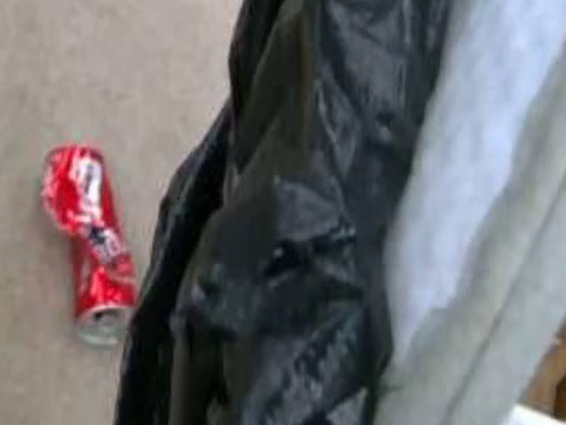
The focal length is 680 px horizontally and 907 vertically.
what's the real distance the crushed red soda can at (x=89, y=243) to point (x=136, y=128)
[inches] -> 7.9 in
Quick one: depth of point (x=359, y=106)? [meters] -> 0.103 m
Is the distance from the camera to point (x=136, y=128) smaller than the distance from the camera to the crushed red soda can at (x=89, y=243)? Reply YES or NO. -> NO
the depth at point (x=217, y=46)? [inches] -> 35.2 in
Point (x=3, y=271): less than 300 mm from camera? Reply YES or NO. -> NO
